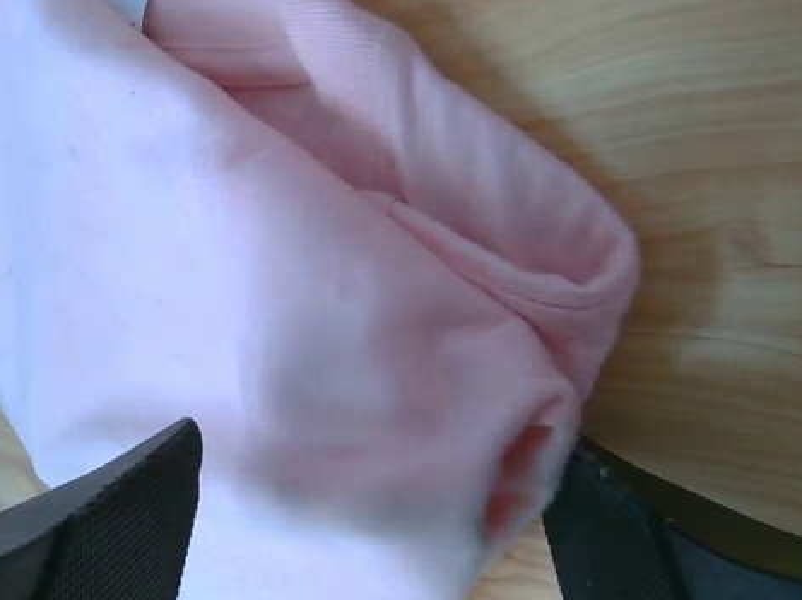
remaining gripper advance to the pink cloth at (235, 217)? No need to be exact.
around 0.03 m

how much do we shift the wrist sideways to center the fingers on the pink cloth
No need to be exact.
left: 0.03 m

